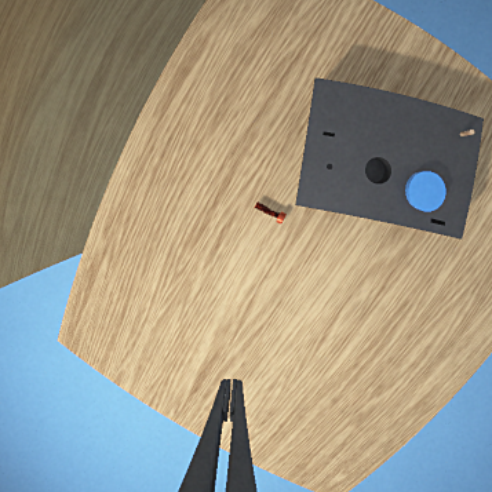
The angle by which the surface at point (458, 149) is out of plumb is 90°.
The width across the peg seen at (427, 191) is 4.3 cm.
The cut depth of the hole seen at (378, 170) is 3.9 cm.
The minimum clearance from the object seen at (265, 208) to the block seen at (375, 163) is 2.2 cm.
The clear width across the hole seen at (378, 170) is 2.9 cm.
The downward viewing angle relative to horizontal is 73°.
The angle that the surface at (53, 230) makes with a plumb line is 0°.
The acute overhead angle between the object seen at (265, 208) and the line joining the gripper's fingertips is 26°.
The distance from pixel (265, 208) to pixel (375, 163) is 14.9 cm.
